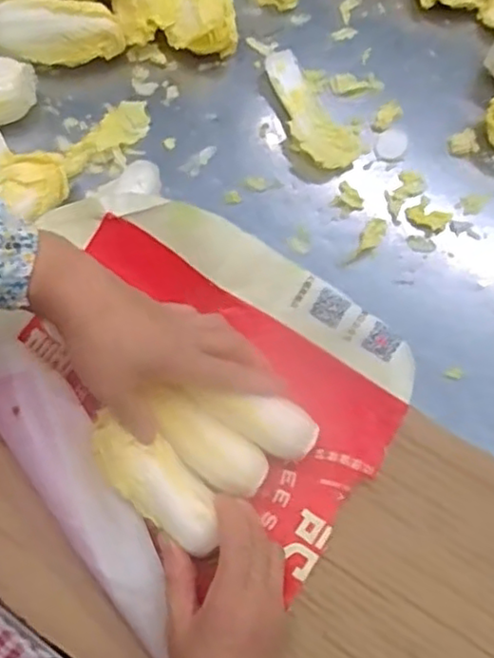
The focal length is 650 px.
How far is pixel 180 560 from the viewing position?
1.331ft

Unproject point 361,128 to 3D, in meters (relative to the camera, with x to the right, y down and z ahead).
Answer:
(0.092, -0.165, 0.564)

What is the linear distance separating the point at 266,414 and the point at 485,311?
0.213 metres

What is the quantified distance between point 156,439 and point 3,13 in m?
0.368

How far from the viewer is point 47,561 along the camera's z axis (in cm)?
43.3

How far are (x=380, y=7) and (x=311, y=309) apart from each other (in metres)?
0.303

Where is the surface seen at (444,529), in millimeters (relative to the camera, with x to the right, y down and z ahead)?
(134, 140, 463)

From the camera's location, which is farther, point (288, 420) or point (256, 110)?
point (256, 110)

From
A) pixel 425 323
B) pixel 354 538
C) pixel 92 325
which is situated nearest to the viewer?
pixel 92 325

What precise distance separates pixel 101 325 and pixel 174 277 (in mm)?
131

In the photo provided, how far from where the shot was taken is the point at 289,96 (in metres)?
0.563

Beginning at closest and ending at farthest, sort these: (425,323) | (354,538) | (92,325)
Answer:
(92,325), (354,538), (425,323)

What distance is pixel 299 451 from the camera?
0.440 m

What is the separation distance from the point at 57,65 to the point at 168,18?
100mm

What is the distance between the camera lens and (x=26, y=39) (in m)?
0.530

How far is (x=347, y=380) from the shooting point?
0.487 meters

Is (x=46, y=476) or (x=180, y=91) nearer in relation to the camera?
(x=46, y=476)

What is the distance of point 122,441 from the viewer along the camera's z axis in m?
0.420

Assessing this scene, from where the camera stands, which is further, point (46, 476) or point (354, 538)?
point (354, 538)

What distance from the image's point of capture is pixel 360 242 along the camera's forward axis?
1.780 feet

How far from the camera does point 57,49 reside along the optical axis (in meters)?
0.536

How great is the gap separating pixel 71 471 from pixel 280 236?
0.248m

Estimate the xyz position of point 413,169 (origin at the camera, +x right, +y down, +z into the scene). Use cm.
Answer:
(13.4, -13.0, 56.3)
